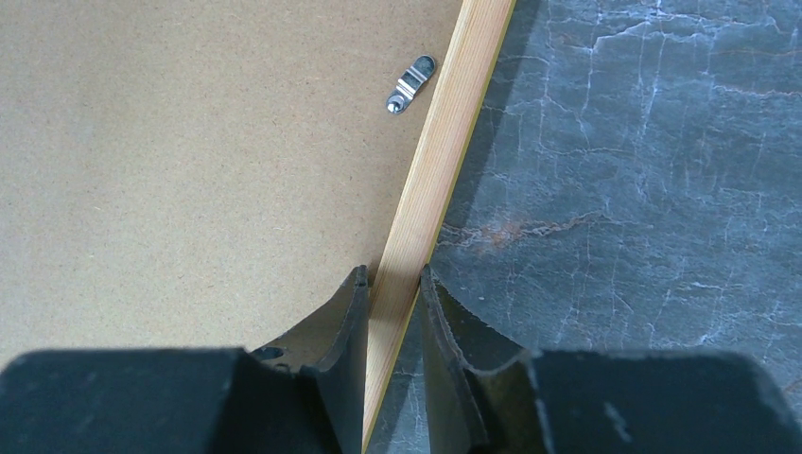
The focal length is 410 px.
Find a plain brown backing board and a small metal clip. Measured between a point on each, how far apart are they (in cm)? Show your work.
Plain brown backing board: pixel (207, 150), depth: about 17.1 cm
Small metal clip: pixel (419, 73), depth: about 15.2 cm
Difference across the image: about 9.2 cm
Depth difference = 17.1 - 15.2 = 1.9 cm
Total distance = sqrt(difference across the image^2 + depth difference^2) = sqrt(9.2^2 + 1.9^2) = 9.4 cm
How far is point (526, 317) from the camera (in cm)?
15.6
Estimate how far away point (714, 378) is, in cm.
3.2
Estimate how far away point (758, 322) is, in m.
0.14
